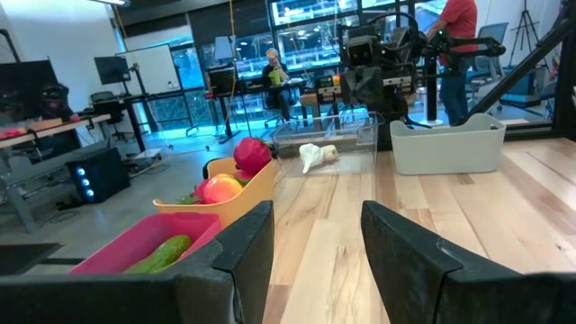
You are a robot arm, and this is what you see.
What depth would a depth sensor at the camera report for the spot at (409, 151)?
[A] 0.36 m
[B] 0.54 m
-> B
I'd like the distance from the camera to the spot at (210, 142).
[A] 11.14 m
[B] 2.95 m
[C] 7.15 m
[D] 4.60 m
-> D
Depth reading at the spot at (60, 265)?
[A] 14.63 m
[B] 7.76 m
[C] 4.11 m
[D] 2.18 m
-> D
